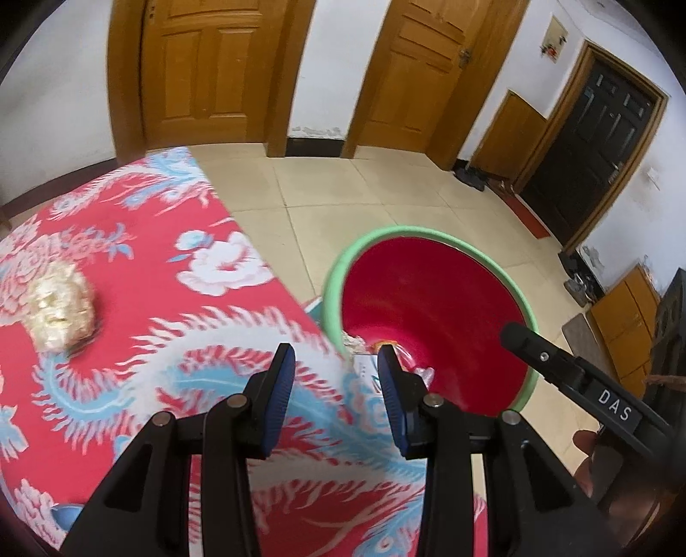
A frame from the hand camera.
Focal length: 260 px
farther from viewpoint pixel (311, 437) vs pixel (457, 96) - Pixel (457, 96)
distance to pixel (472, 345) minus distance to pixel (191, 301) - 19 cm
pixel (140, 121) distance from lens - 97 cm
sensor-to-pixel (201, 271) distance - 18 cm
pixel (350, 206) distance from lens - 122 cm
